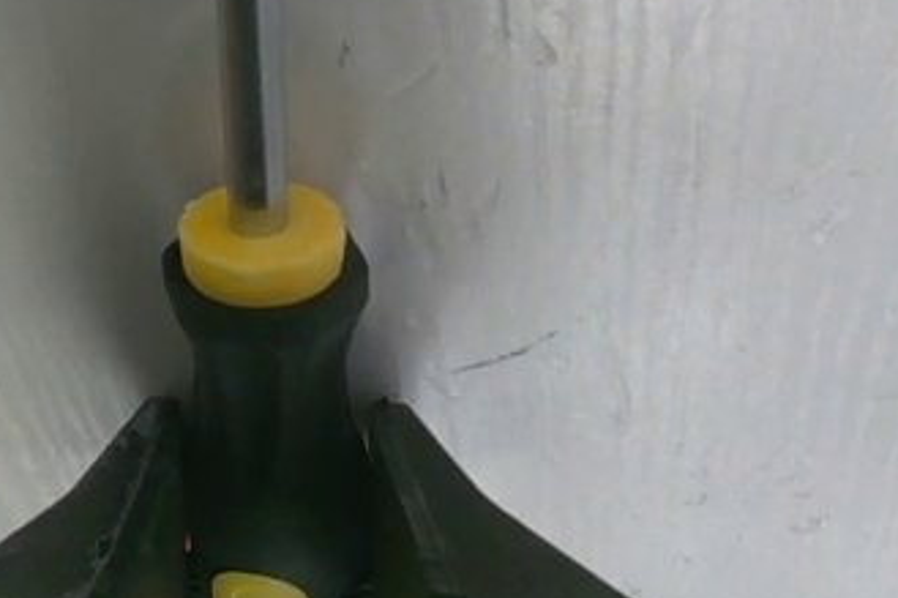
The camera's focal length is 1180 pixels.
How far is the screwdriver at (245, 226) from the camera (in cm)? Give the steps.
Actual size ≈ 1.6 cm
Edges: (179, 229), (343, 223)
Apparent size = sqrt((343 - 179)^2 + (229 - 223)^2) = 164 px
Distance = focal length * actual size / apparent size = 1180 * 1.6 / 164 = 11.5 cm
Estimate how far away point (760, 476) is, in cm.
15.6
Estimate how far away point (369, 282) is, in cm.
13.5
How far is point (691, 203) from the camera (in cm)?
12.7
